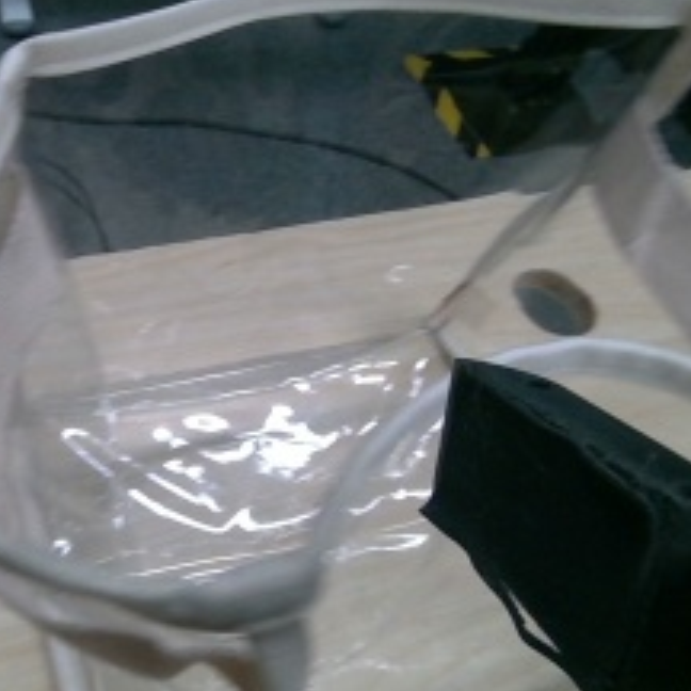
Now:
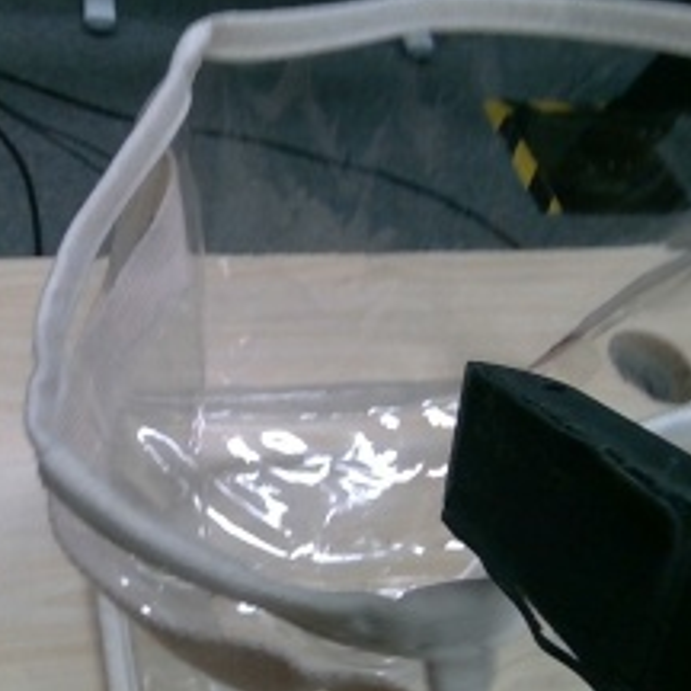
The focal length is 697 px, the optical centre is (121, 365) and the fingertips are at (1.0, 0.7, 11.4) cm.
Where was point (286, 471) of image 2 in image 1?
[212, 451]
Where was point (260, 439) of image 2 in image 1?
[184, 423]
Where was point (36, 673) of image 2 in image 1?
out of view
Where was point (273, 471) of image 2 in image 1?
[200, 452]
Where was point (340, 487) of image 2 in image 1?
[266, 459]
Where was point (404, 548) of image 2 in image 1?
[331, 509]
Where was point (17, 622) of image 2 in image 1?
out of view
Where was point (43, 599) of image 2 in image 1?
out of view
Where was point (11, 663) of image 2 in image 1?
out of view
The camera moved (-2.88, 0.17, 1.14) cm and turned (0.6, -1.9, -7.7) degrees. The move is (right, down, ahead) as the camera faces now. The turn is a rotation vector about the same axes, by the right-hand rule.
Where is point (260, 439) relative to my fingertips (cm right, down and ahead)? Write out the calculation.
Match in image 1: (184, 423)
Lens distortion: small
Without the rotation = (184, 423) rotated by (-0.6, 1.9, 7.7) degrees = (199, 440)
Disparity in x = 199 − 260 = -61 px
Pixels from centre = 199 − 121 = 78 px
Depth = (focal length × move right − pixels from centre × move ahead) ÷ disparity = (697 × (-2.88) − 78 × 1.14) ÷ (-61) = (-2007.36 − 88.92) ÷ (-61) = -2096.28 ÷ (-61) = 34.4 cm
Right of the camera = (x − centre x) × depth ÷ focal length = (260 − 121) × 34.4 ÷ 697 = 6.9 cm
Down from the camera = (y − centre y) × depth ÷ focal length = (439 − 365) × 34.4 ÷ 697 = 3.7 cm
Offset = (right, down, depth) − fingertips = (6.9, 3.7, 34.4) − (1.0, 0.7, 11.4) = (5.9, 3.0, 23.0) cm
Between the fingers? no
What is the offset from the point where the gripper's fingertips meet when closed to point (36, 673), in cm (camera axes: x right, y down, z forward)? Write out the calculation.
Match in image 1: out of view, so can't triangulate
Depth ≈ 26.8 cm
Right of the camera = (x − centre x) × depth ÷ focal length = (36 − 121) × 26.8 ÷ 697 = -3.3 cm
Down from the camera = (y − centre y) × depth ÷ focal length = (673 − 365) × 26.8 ÷ 697 = 11.8 cm
Offset = (right, down, depth) − fingertips = (-3.3, 11.8, 26.8) − (1.0, 0.7, 11.4) = (-4.3, 11.1, 15.4) cm
Between the fingers? no
